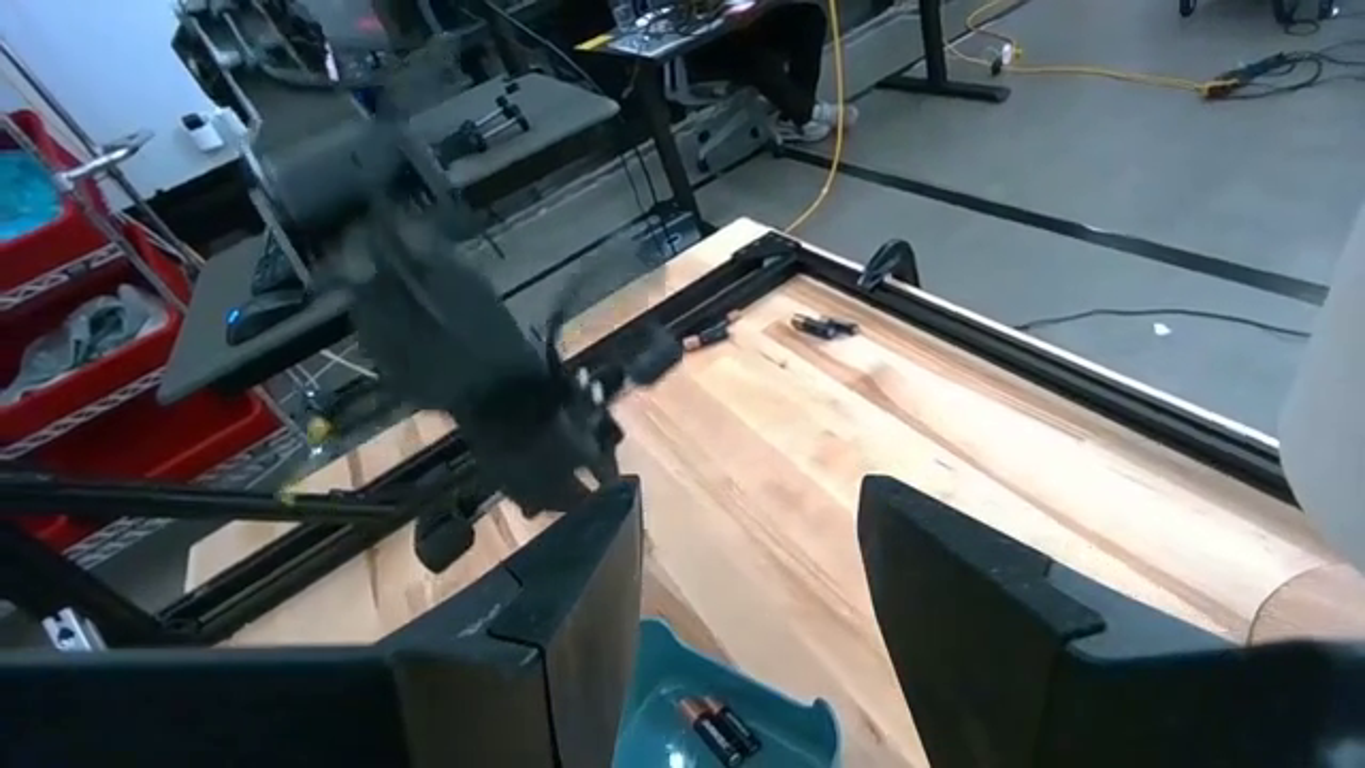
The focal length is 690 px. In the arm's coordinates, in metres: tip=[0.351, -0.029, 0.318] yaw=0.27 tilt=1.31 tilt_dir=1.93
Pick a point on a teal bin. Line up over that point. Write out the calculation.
Teal bin: at (794, 728)
Spot straight below the gripper: below the picture
Offset right in the picture ≈ -0.061 m
Offset up in the picture ≈ 0.122 m
Picture right, in the arm's axes = (cos(yaw), sin(yaw)) = (cos(0.27), sin(0.27)) = (0.964, 0.267)
Picture up, in the arm's axes = (-sin(yaw), cos(yaw)) = (-0.267, 0.964)
Move = offset right · picture right + offset up · picture up = -0.061 · (0.964, 0.267) + 0.122 · (-0.267, 0.964) = (-0.091, 0.101) m
Goal = tip + move = (0.351, -0.029) + (-0.091, 0.101) = (0.260, 0.072) m
Distance to move = √((-0.091)² + 0.101²) = 0.136 m
Lined up already (within 0.02 m)? 0.136 ≥ 0.02, so no
